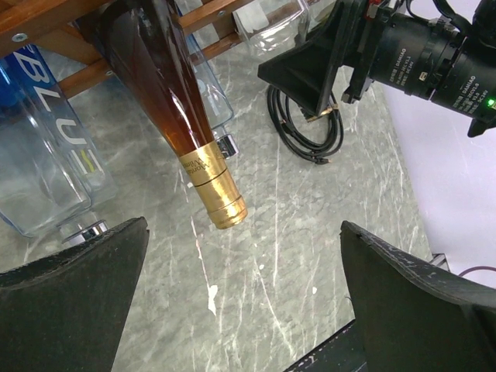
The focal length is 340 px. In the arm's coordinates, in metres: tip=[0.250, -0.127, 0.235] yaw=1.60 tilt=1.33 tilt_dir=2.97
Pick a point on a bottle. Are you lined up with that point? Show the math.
Bottle: at (2, 111)
Spot straight below the gripper: (96, 272)
Gap right in the picture ~ -0.100 m
Gap up in the picture ~ 0.080 m
Picture right, in the arm's axes = (cos(yaw), sin(yaw)) = (cos(1.60), sin(1.60)) = (-0.029, 1.000)
Picture up, in the arm's axes = (-sin(yaw), cos(yaw)) = (-1.000, -0.029)
Move = gap right * picture right + gap up * picture up = -0.100 * (-0.029, 1.000) + 0.080 * (-1.000, -0.029) = (-0.077, -0.102) m
Target = tip + move = (0.250, -0.127) + (-0.077, -0.102) = (0.173, -0.229) m
Distance to move = sqrt((-0.077)**2 + (-0.102)**2) = 0.128 m
Lined up (within 0.02 m)? 0.128 >= 0.02, so no
